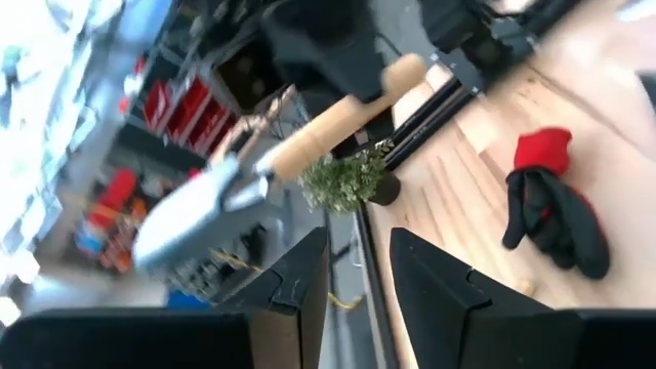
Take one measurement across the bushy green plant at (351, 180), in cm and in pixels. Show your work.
Physical size ≈ 14.5 cm
Edge pixels: (303, 193), (384, 172)
Apparent size = √((384 − 303)² + (193 − 172)²) = 84 px
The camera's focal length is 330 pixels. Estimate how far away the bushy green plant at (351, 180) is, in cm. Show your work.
Distance from the camera = focal length × physical size ÷ apparent size = 330 × 14.5 ÷ 84 = 57.0 cm
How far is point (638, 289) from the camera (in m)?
0.314
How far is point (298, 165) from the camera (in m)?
0.155
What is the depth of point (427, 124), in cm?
65.1
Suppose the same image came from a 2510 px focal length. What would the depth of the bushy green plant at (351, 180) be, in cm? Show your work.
Distance from the camera = focal length × physical size ÷ apparent size = 2510 × 14.5 ÷ 84 = 433.3 cm
